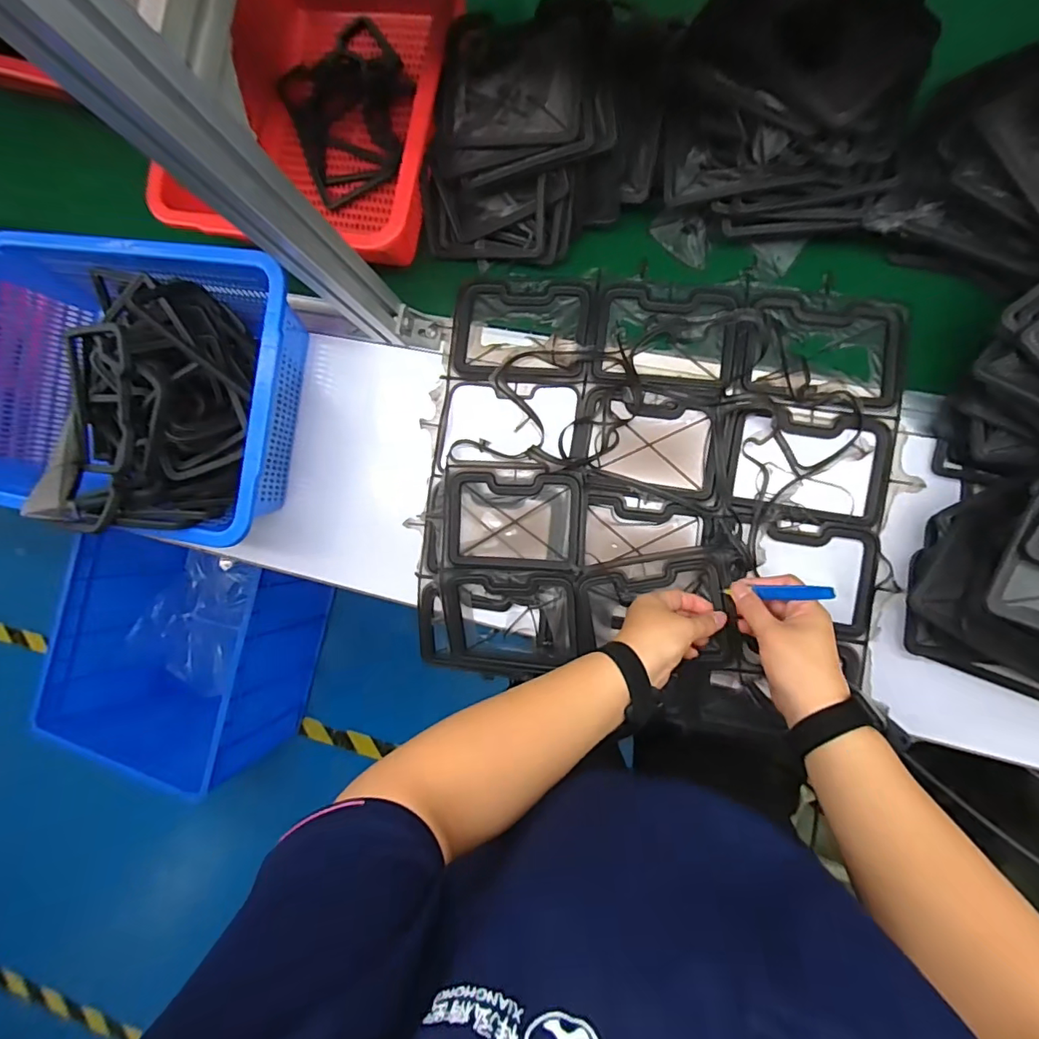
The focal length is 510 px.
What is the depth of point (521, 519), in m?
0.58
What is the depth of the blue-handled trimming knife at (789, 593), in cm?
47.8
